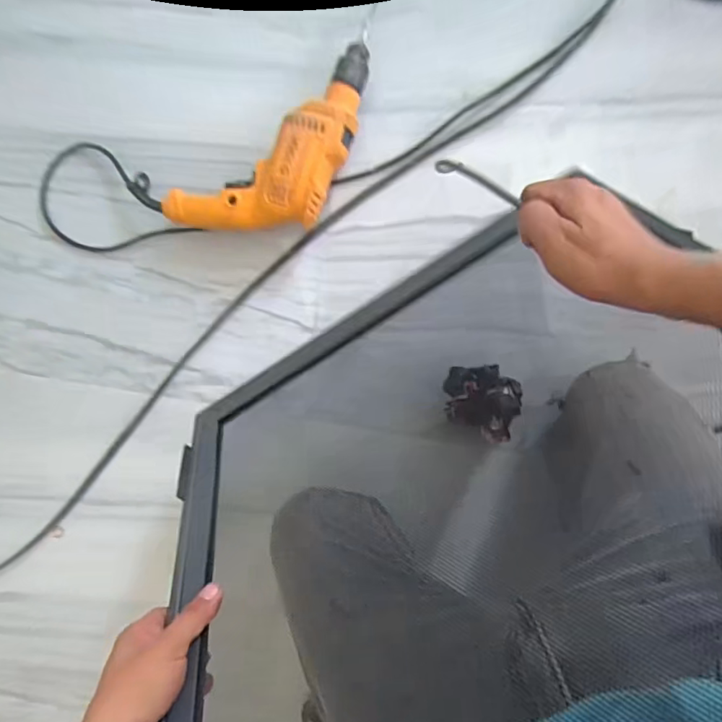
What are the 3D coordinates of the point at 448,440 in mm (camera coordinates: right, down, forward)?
(109, 99, 680)

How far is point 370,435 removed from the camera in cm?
68.9

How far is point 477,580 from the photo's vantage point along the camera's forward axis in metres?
0.65

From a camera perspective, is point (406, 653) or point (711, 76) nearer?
point (406, 653)

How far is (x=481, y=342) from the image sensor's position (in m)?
0.68

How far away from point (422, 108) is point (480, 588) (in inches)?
23.52

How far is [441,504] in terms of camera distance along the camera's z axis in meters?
0.68

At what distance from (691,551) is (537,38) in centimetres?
58.9

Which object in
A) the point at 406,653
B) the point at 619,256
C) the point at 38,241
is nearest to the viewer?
the point at 619,256

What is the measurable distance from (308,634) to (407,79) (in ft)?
2.15

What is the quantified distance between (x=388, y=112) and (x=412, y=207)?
12.3 cm

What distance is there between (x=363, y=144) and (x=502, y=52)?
201mm

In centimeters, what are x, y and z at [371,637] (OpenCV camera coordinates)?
(1.0, 25.2, 49.8)

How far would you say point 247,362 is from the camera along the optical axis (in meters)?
0.73

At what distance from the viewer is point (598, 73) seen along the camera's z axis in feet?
2.17

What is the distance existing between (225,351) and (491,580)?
0.44 metres

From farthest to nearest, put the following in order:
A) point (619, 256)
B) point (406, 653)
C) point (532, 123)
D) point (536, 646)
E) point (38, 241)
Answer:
point (38, 241) → point (532, 123) → point (406, 653) → point (536, 646) → point (619, 256)

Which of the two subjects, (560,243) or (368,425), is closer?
(560,243)

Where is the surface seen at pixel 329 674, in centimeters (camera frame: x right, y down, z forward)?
(-2.8, 28.2, 49.1)

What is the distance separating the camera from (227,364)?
2.422ft

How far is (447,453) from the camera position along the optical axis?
0.68m

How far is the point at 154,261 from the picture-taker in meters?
0.74

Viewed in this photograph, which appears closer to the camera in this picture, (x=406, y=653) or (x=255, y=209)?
(x=406, y=653)
